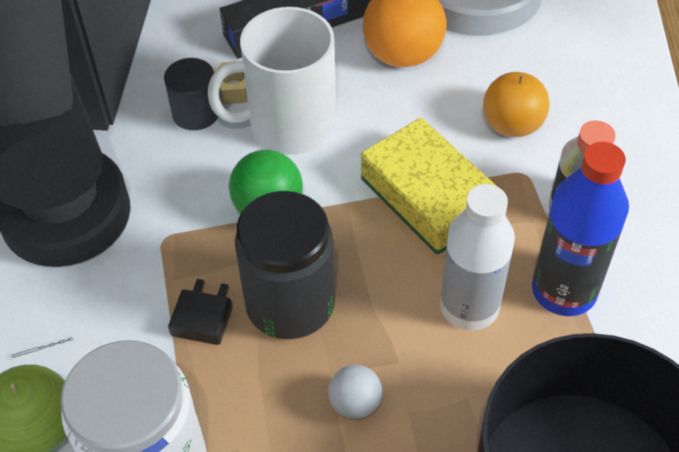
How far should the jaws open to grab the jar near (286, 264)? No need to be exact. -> approximately 7 centimeters
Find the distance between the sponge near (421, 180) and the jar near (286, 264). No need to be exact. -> approximately 19 centimeters
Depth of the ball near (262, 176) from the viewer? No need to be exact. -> approximately 89 centimeters
